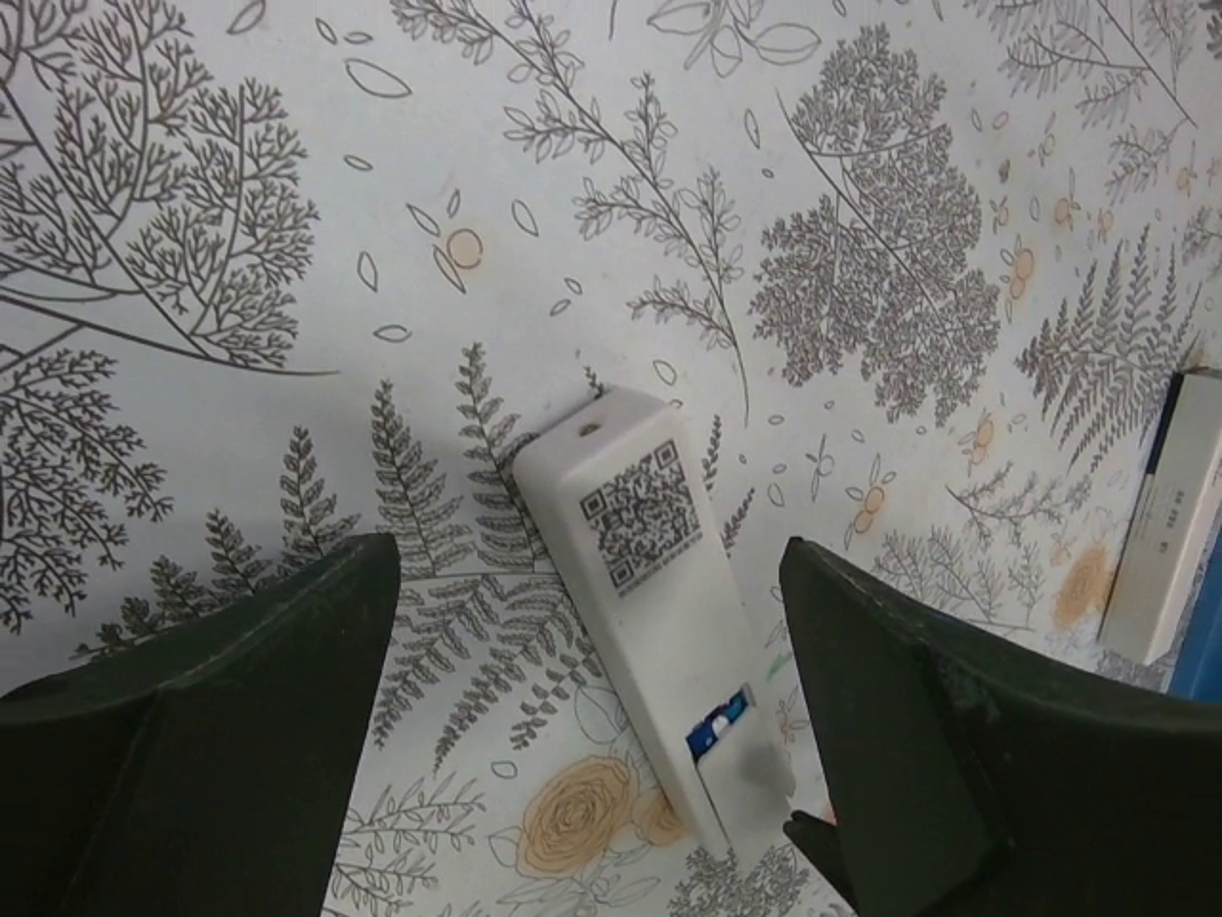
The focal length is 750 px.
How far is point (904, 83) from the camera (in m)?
0.194
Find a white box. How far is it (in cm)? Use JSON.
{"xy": [1180, 488], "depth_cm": 35.5}
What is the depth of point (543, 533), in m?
0.166
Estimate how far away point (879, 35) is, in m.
0.185
